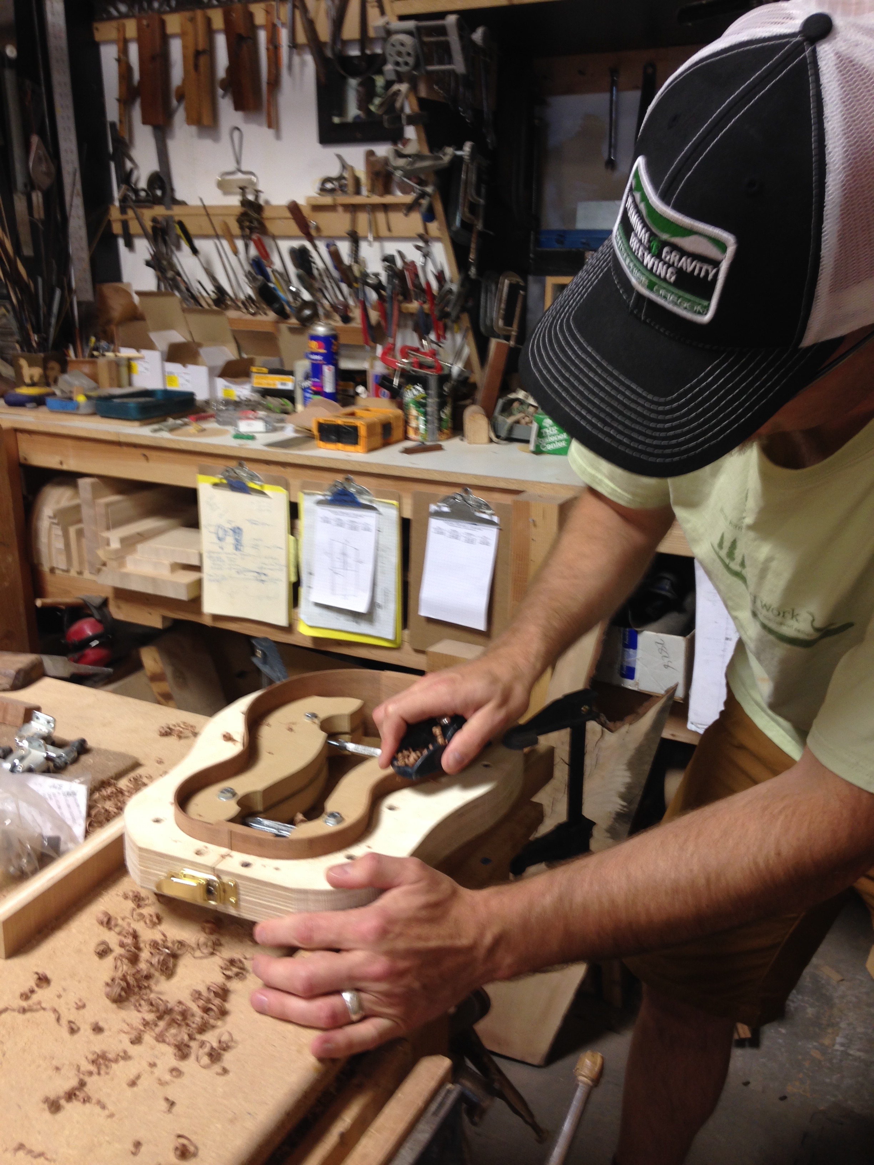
Q: Give the true size of the clipboard at x=381, y=580 along its longest axis. I need it in metres. Roughly is fine.
A: 0.3 m.
Q: Which one's further back, the t-shirt sleeve at x=618, y=481 or the clipboard at x=381, y=580?
A: The clipboard.
Q: Give your best guess for how wide the clipboard at x=381, y=580 is. I need it in metres. Roughly is fine.
A: 0.2 m.
